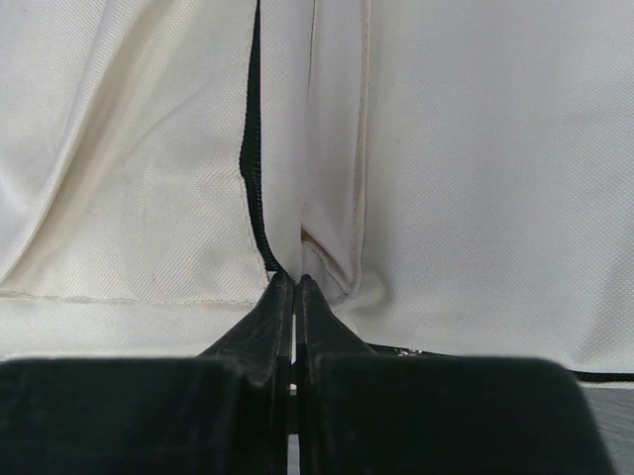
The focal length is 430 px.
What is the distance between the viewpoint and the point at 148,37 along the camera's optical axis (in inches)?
6.04

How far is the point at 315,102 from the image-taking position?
0.498ft

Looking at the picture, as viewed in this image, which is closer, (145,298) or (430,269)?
(430,269)

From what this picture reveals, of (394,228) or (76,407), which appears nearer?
(76,407)

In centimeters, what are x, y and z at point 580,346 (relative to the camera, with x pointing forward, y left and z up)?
(14.6, -8.8, -3.7)

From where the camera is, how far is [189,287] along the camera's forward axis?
0.571 ft

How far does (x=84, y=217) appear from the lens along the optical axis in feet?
0.577

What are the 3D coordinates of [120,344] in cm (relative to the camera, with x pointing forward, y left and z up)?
(19.3, 9.0, -4.9)

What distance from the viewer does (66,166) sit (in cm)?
16.5

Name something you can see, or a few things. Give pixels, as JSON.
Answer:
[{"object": "black zipper", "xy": [253, 148]}]

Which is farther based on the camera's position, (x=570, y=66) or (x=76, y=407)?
(x=570, y=66)

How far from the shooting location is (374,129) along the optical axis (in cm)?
15.8

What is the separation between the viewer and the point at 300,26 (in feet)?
0.471

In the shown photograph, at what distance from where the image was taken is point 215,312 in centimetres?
17.7

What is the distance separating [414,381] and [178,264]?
15.1cm

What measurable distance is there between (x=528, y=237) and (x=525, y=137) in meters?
0.037

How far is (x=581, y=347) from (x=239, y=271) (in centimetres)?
12.4

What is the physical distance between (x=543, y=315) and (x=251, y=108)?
12.7 centimetres
